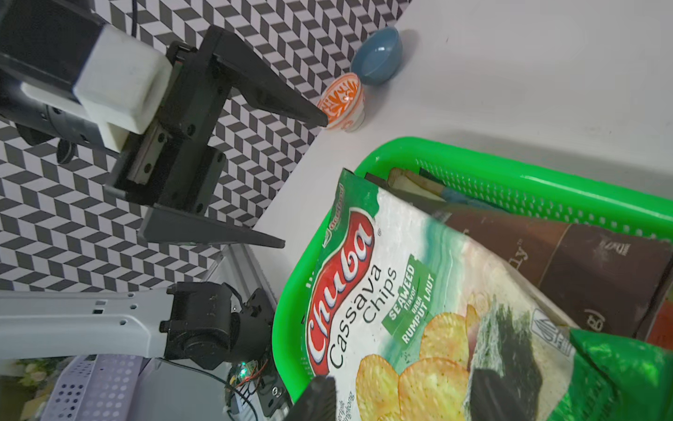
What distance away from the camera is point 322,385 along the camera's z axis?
85 mm

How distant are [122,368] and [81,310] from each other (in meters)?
0.420

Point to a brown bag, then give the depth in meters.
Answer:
(591,271), 0.155 meters

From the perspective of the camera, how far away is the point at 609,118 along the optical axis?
0.924 feet

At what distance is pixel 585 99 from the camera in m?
0.305

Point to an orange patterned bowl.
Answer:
(342,103)

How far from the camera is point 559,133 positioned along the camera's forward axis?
31.1cm

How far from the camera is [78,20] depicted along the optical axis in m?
0.149

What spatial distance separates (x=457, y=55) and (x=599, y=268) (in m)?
0.420

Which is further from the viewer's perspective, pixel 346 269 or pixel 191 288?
pixel 191 288

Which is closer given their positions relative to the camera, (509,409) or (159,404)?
(509,409)

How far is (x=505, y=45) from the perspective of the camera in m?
0.417

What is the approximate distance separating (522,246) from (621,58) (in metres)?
0.287

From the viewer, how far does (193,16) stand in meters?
0.561

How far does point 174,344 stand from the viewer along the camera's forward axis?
0.402 m

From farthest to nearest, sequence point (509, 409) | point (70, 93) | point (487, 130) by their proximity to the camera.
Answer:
point (487, 130), point (70, 93), point (509, 409)

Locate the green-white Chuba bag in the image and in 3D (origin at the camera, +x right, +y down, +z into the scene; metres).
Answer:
(397,313), at (0.045, 0.067, 0.217)

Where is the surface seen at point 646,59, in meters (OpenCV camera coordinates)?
(0.324, -0.149, 0.279)

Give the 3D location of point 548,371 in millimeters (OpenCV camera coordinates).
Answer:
(93, 66, 126)

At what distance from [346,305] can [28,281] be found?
0.627 metres

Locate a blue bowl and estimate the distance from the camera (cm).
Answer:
[379, 56], 60.4 cm
